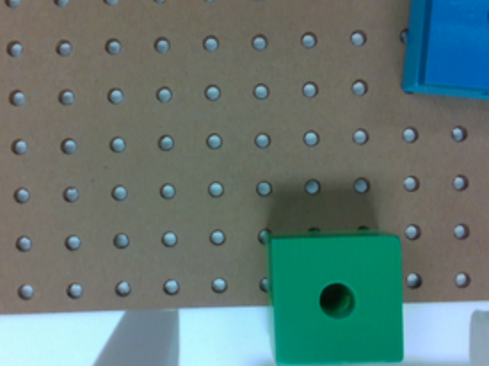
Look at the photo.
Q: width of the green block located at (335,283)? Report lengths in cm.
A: 5.7 centimetres
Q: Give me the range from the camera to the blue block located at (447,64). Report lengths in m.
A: 0.248 metres
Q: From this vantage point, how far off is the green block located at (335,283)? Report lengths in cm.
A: 25.0 centimetres
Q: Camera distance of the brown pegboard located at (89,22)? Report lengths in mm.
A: 276 millimetres
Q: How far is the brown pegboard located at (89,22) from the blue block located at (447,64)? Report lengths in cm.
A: 17.2 centimetres
